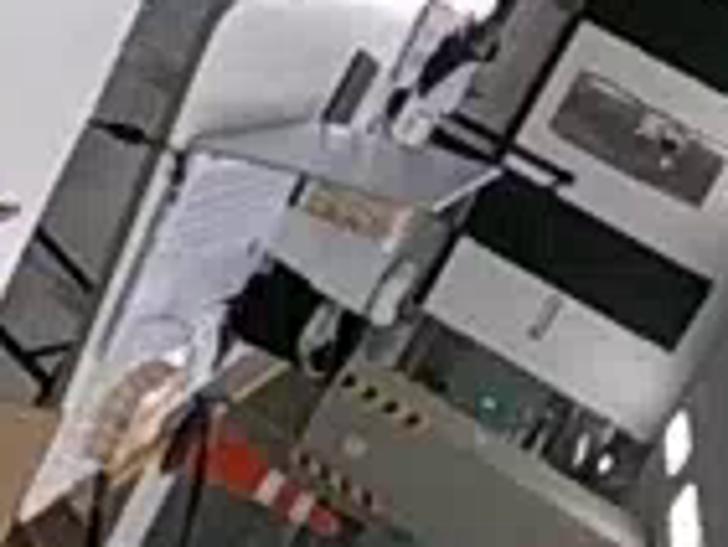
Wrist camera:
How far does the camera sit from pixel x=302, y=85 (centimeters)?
125.9cm
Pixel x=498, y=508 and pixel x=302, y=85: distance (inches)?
281.7in
